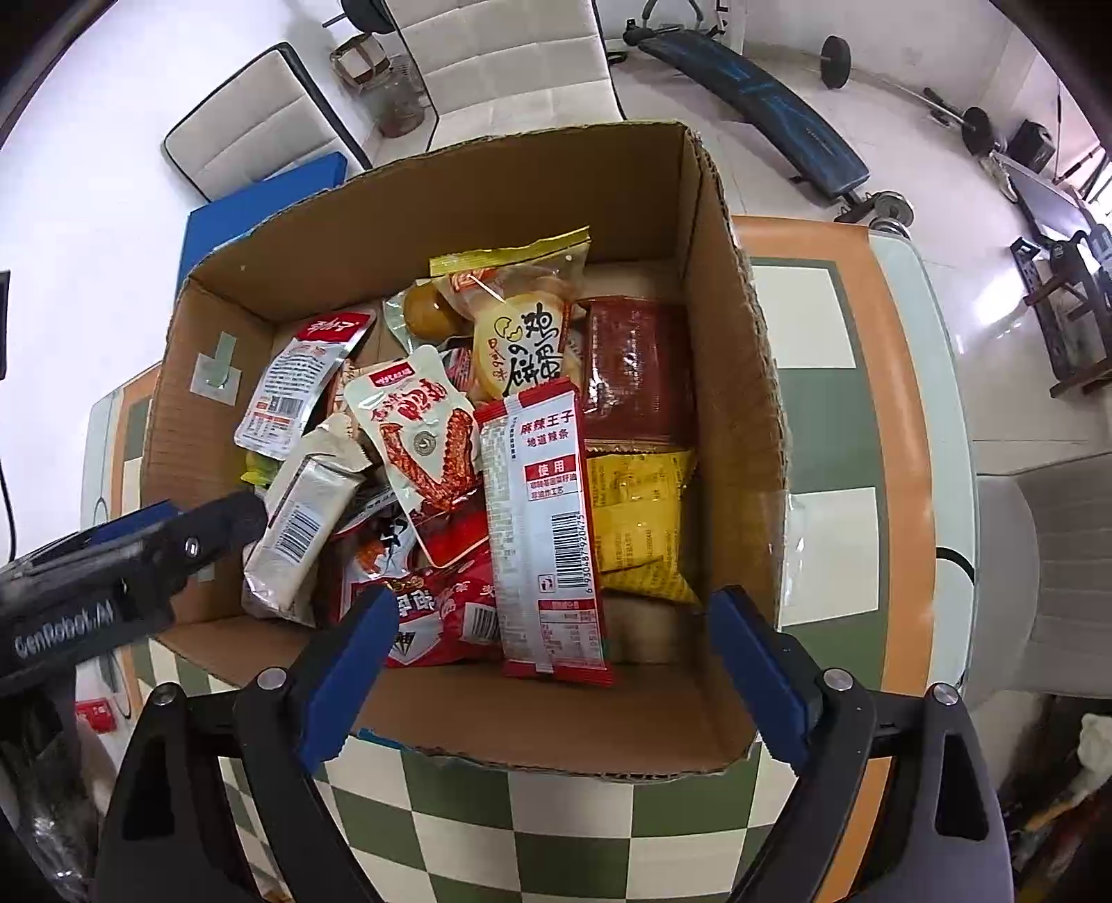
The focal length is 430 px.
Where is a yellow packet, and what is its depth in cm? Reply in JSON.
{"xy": [634, 490], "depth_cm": 20.6}
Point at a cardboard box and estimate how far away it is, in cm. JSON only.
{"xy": [643, 183], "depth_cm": 18.4}
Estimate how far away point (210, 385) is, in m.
0.24
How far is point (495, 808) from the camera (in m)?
0.23
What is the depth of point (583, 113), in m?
0.68
